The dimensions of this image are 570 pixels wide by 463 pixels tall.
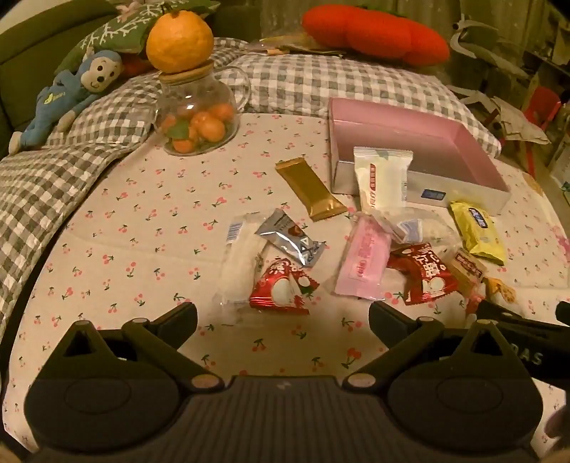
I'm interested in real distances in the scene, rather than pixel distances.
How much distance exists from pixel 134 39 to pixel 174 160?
0.368 m

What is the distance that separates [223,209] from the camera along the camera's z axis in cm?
30.3

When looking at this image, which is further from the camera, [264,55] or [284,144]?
[264,55]

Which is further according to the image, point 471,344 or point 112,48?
point 112,48

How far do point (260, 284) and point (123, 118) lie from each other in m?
0.414

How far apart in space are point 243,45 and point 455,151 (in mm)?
704

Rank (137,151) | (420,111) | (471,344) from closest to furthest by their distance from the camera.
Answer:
1. (471,344)
2. (137,151)
3. (420,111)

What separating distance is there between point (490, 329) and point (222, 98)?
1.384 ft

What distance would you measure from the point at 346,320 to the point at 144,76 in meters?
0.679

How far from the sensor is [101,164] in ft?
1.009

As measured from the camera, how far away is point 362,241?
0.235m

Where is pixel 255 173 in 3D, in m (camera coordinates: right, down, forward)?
(-0.035, -0.090, 0.341)

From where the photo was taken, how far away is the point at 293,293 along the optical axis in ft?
0.665

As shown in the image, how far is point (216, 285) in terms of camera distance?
240mm

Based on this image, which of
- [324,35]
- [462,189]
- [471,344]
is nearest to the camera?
[471,344]

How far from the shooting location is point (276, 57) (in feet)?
1.573

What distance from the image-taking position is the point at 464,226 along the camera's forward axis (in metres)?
0.263

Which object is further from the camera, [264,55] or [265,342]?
[264,55]

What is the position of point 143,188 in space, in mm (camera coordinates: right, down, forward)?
(-197, -75, 333)

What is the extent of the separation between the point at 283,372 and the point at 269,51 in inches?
23.87

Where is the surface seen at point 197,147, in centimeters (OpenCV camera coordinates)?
(-12.9, -14.3, 37.1)

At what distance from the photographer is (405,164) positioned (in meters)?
0.252

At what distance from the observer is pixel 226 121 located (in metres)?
0.378
